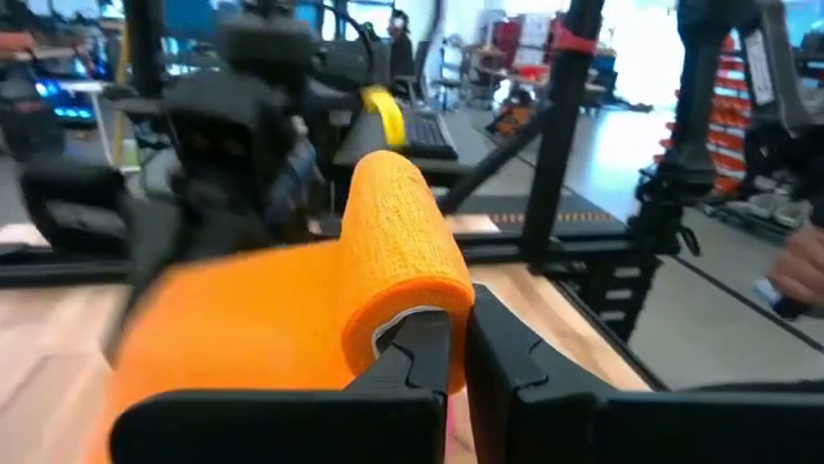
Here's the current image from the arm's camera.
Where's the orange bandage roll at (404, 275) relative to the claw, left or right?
Left
